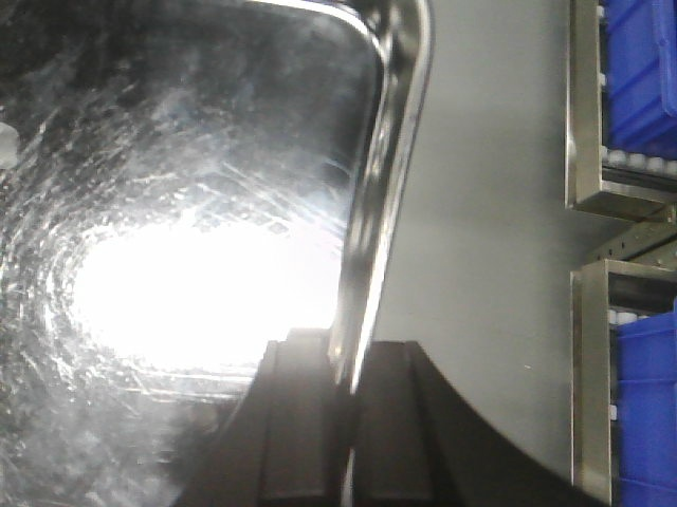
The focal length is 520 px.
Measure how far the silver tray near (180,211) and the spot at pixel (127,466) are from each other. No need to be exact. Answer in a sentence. Taking depth into account, the silver tray near (180,211) and the spot at pixel (127,466) are 9 centimetres apart.
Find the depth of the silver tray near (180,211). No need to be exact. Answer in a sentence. The distance from the camera to the silver tray near (180,211) is 19 centimetres.
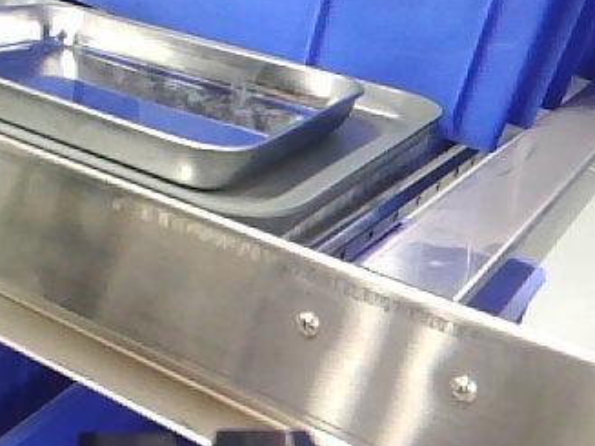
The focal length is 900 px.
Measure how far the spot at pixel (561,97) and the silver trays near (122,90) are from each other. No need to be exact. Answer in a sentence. Taking depth into account, the spot at pixel (561,97) and the silver trays near (122,90) are 27 centimetres apart.
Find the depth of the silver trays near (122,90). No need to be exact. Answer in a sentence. The distance from the camera to the silver trays near (122,90) is 55 centimetres.
